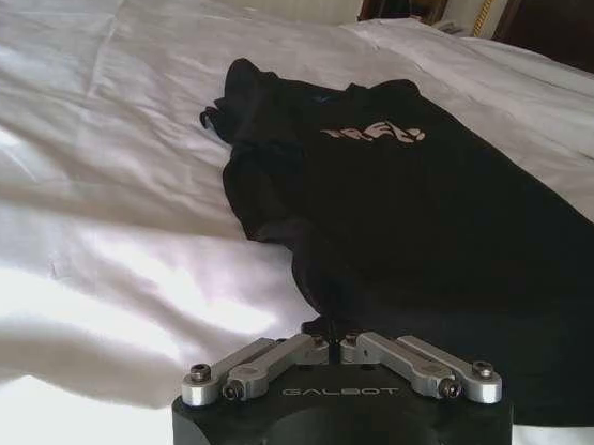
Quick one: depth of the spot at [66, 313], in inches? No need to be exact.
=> about 9 inches
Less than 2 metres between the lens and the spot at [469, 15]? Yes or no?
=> no
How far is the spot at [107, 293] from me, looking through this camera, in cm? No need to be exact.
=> about 25 centimetres
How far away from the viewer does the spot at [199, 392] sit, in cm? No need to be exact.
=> about 13 centimetres
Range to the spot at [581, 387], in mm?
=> about 268 millimetres
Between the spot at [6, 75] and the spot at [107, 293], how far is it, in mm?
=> about 410 millimetres
